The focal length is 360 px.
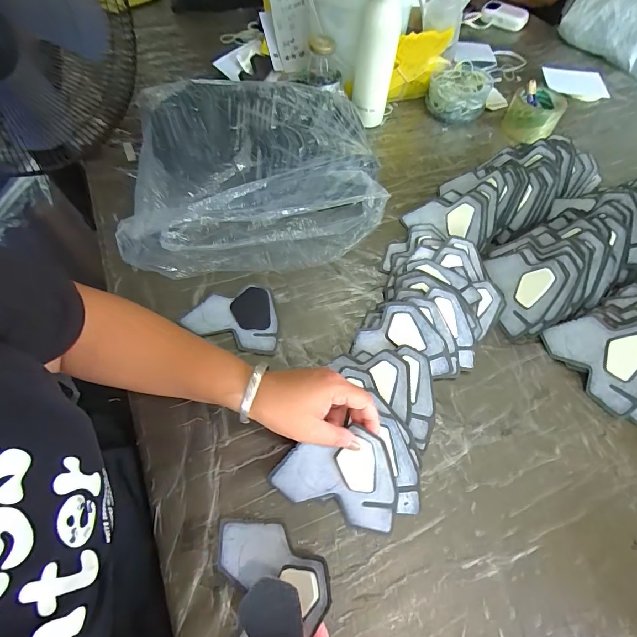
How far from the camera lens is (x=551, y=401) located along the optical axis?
42.4 centimetres

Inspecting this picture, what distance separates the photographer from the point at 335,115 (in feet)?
2.022

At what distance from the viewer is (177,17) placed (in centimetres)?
81.3

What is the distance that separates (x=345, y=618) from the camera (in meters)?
0.310

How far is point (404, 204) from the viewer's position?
0.611 meters

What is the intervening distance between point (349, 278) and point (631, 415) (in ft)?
1.256

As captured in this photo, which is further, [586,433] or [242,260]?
[242,260]

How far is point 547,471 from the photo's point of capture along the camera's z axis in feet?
1.248

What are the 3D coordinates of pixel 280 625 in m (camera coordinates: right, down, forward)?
(-0.028, 0.231, 0.263)

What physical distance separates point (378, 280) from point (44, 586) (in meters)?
0.449

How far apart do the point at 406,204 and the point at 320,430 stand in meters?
0.436

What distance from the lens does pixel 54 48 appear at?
49.0cm

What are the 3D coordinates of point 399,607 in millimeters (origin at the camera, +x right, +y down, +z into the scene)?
(74, 263, 316)

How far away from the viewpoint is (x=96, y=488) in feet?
0.860

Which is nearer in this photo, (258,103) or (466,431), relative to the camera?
(466,431)

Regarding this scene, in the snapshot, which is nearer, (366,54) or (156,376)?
(156,376)

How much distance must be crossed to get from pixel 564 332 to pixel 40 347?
55.8 cm

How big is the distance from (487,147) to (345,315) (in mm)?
513

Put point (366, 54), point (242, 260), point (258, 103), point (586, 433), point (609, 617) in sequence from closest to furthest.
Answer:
point (609, 617), point (586, 433), point (242, 260), point (258, 103), point (366, 54)

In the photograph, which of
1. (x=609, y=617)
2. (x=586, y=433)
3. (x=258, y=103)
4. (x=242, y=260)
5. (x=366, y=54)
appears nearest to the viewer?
(x=609, y=617)

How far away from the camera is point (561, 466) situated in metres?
0.383

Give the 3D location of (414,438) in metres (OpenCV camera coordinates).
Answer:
(0.106, 0.134, 0.389)

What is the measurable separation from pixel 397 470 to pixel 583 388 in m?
0.267
